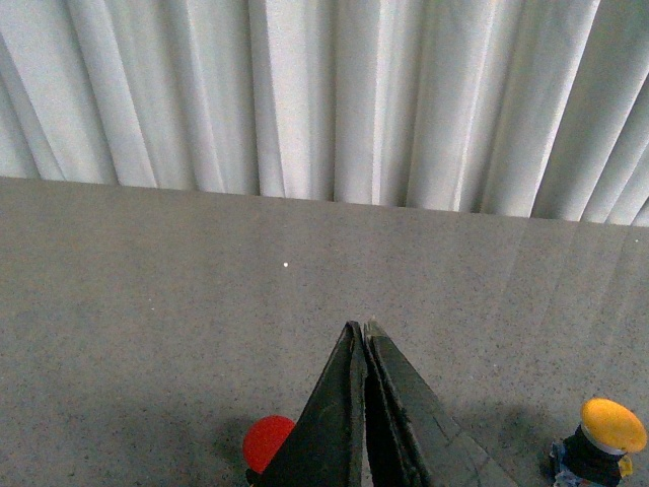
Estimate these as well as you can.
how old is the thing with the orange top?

can't tell from a photo

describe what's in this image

A dark pointed gripper is over a speckled grey surface with a round red object partly behind it, a dark blue item with an orange-yellow top at the lower right, and a pale pleated curtain at the back.

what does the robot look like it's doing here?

It seems to be reaching over the grey surface, maybe to pick up or press one of the small objects.

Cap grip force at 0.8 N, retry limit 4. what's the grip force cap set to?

The grip force cap is 0.8 N.

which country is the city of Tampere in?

Finland

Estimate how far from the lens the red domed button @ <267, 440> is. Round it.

25 cm

